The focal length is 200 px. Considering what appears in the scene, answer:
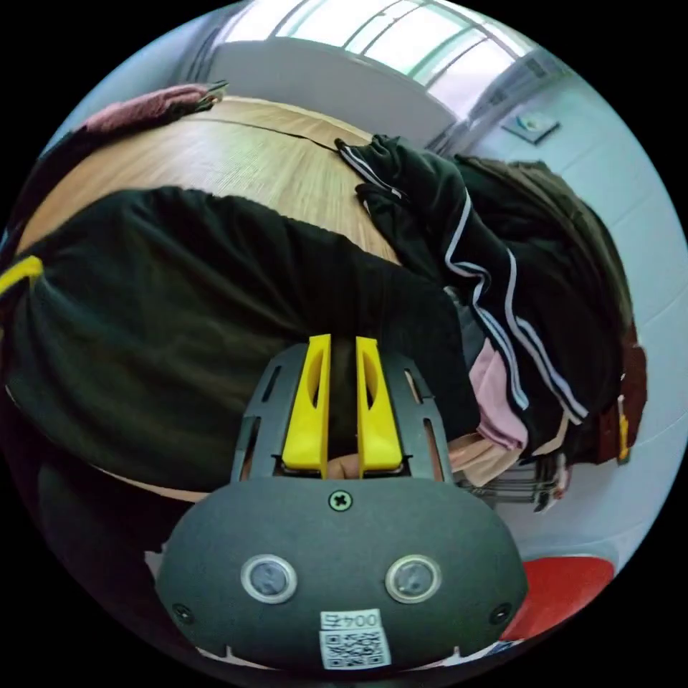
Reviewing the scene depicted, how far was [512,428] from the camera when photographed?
8.04 inches

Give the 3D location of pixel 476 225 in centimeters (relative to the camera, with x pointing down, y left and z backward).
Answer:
(-21.9, -23.0, -26.6)

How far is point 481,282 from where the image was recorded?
279 mm

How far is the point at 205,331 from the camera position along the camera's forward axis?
113 mm

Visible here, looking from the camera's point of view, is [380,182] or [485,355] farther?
[380,182]

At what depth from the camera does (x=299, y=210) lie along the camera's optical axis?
0.24 meters

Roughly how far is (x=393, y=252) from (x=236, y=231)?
252mm

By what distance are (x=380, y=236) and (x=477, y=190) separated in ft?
0.87

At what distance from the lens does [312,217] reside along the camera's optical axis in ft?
0.81

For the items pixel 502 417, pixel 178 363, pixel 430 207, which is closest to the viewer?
pixel 178 363

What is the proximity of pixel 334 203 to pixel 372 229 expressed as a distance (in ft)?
0.26

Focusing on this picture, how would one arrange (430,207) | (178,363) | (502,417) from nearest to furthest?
1. (178,363)
2. (502,417)
3. (430,207)

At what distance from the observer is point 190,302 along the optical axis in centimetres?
11.3

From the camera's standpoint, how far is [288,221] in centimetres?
13.3

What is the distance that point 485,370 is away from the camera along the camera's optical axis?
233mm

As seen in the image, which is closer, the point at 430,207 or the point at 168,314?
the point at 168,314

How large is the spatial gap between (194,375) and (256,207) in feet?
0.42

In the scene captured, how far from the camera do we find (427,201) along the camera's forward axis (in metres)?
0.32

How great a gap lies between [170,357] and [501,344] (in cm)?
37.4

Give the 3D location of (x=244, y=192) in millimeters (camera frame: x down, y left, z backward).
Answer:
(-219, 141, -205)

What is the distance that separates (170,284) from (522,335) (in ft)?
1.38

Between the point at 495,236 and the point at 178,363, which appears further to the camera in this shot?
the point at 495,236

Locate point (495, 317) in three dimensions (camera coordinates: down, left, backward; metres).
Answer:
(-0.055, -0.245, -0.272)
